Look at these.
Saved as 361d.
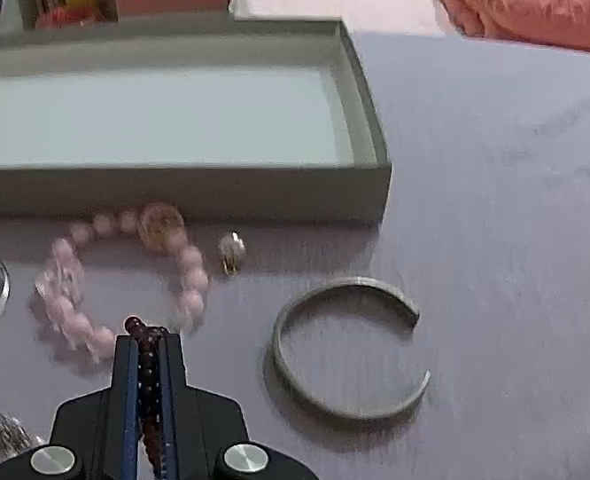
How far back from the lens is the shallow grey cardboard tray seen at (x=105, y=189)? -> 24.9 cm
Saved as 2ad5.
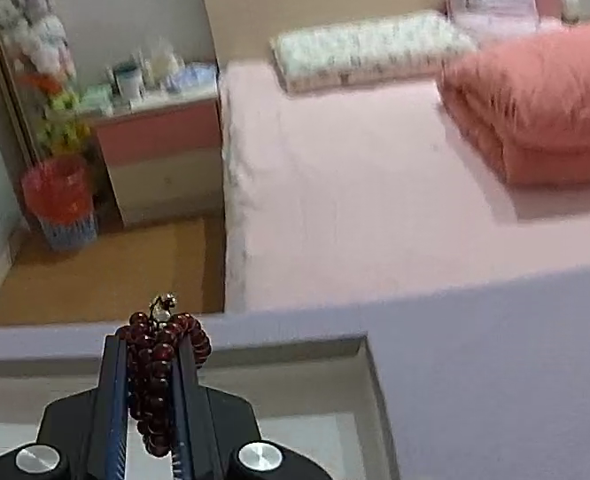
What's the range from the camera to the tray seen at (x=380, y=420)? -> 23.8 cm
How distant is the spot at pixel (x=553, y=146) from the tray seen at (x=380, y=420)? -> 92.1 cm
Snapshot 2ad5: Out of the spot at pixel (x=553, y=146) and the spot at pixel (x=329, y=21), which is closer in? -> the spot at pixel (x=553, y=146)
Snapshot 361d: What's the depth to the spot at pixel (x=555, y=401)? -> 19.8 cm
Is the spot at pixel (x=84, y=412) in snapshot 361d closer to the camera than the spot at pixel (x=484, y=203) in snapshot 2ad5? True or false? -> true
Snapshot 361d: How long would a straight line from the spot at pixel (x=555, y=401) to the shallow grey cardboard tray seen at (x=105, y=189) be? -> 22.4 cm
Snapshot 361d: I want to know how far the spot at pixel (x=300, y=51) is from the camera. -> 40.5 cm
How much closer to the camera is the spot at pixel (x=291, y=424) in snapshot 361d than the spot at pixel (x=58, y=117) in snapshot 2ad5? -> 167.0 cm
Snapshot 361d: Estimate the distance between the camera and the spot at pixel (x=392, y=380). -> 20.5 cm
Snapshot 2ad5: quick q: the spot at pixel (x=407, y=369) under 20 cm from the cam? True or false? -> false
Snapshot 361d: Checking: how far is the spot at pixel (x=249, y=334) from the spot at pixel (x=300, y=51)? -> 26.1 cm
